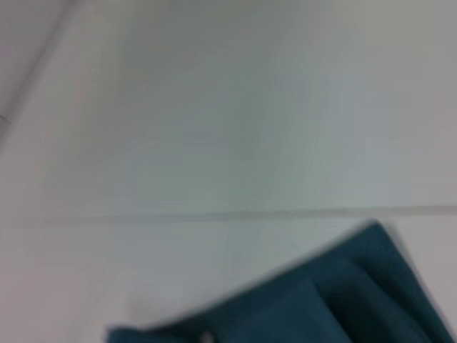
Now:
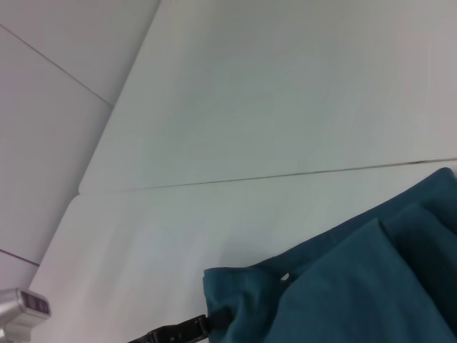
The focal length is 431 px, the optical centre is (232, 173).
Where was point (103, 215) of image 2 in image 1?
out of view
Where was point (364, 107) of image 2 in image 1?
[291, 154]
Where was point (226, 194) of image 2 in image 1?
[142, 242]
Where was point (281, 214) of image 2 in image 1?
[204, 267]
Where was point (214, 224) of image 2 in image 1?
[126, 278]
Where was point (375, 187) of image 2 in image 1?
[304, 239]
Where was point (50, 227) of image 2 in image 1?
out of view
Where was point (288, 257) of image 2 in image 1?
[211, 318]
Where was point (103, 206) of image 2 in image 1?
out of view
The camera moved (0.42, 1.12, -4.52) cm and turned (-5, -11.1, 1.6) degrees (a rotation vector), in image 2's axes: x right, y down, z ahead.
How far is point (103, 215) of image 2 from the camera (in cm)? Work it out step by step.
Match in image 1: out of view, so can't triangulate
Depth ≈ 79.2 cm
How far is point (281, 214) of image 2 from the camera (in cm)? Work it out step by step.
Match in image 1: (204, 267)
Lens distortion: small
Corrected for the turn = (204, 267) rotated by (5, 11.1, -1.6) degrees = (290, 228)
Shift in y = 228 - 214 = 14 px
Pixels from centre = 228 - 173 = 55 px
Depth = (focal length * move down - pixels from centre * move ahead) / shift = (431 * 1.12 - 55 * (-4.52)) / 14 = (482.72 - (-248.6)) / 14 = 731.32 / 14 = 52.2 cm
